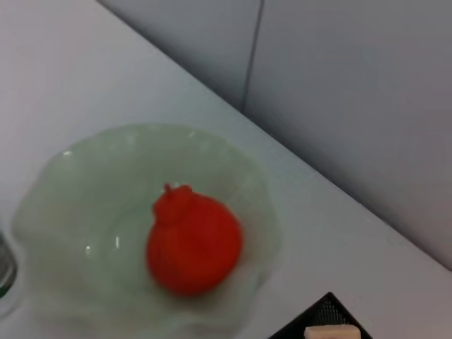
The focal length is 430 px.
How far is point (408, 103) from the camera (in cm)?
38.8
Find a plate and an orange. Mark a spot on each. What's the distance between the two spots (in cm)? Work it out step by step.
Plate: pixel (78, 177), depth ≈ 41.1 cm
Orange: pixel (193, 241), depth ≈ 35.0 cm
Offset across the image ≈ 12.6 cm
Depth offset = 41.1 − 35.0 = 6.1 cm
Straight-line distance = √(offset across the image² + depth offset²) = √(12.6² + 6.1²) = 14.0 cm
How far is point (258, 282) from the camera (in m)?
0.388
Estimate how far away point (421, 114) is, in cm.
38.4
